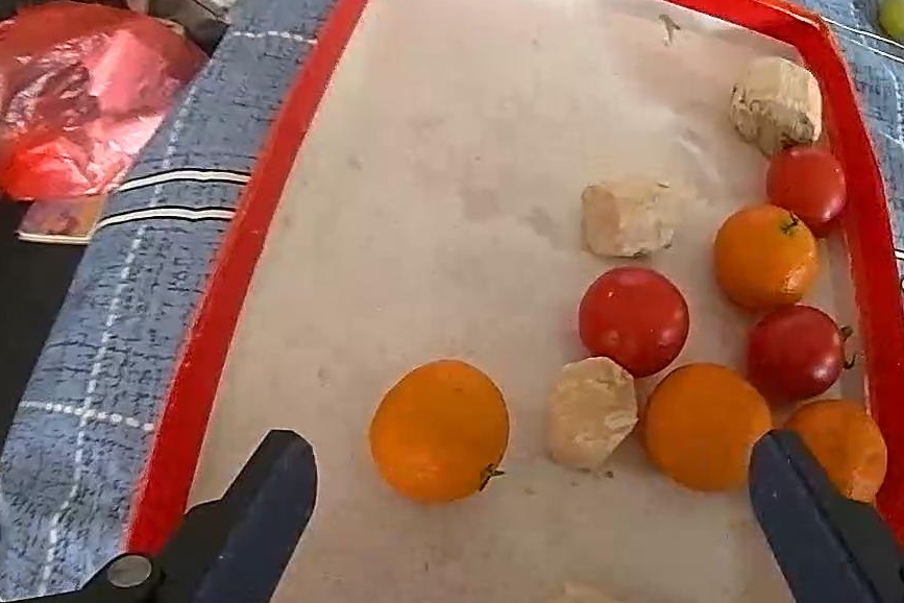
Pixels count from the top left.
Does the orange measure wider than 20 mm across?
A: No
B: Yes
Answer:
B: Yes
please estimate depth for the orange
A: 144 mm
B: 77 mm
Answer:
A: 144 mm
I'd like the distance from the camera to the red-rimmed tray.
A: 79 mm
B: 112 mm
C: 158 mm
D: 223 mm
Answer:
C: 158 mm
